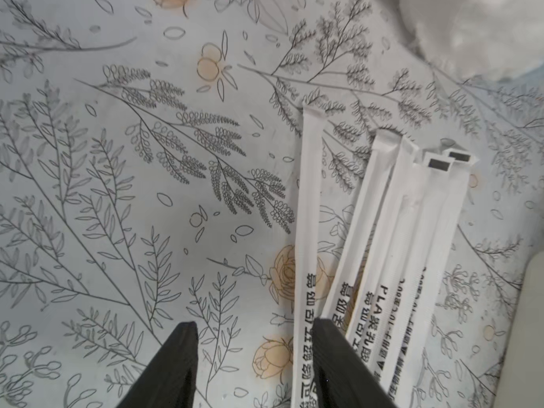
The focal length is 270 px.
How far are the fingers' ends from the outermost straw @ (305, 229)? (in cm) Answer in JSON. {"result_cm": 5.8}
